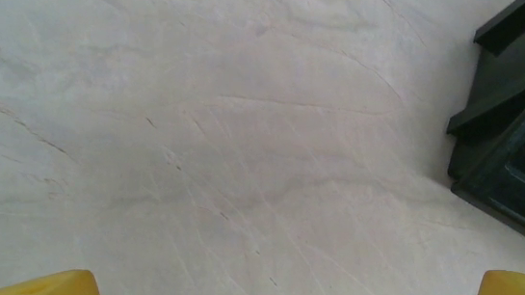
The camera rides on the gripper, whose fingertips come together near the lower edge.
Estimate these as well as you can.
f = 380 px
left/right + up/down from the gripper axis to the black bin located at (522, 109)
right by 0.12 metres, then up by 0.01 metres
